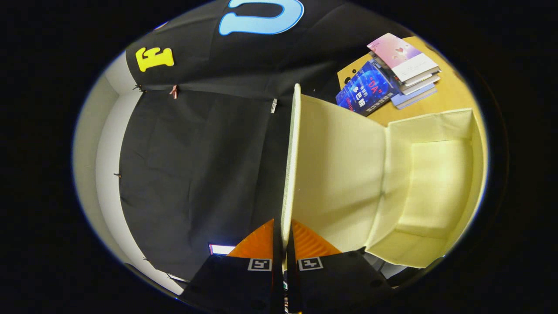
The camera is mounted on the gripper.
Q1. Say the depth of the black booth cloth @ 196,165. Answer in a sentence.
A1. Measured from the camera, the black booth cloth @ 196,165 is 26.3 inches away.

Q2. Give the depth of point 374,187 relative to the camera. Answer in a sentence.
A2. Along the camera's viewing axis, point 374,187 is 7.5 inches out.

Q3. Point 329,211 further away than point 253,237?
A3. yes

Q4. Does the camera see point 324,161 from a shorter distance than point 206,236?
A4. yes

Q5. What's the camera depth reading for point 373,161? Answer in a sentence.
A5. The distance between the camera and point 373,161 comes out to 7.5 inches.

